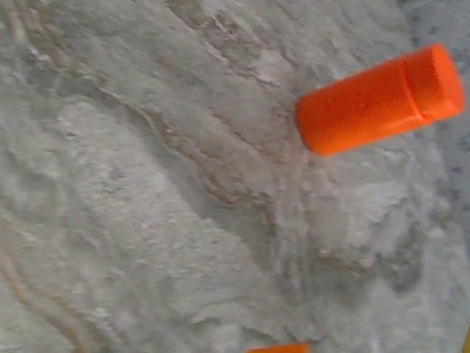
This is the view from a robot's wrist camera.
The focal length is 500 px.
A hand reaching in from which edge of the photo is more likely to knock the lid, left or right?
right
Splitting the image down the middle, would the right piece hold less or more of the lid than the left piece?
more
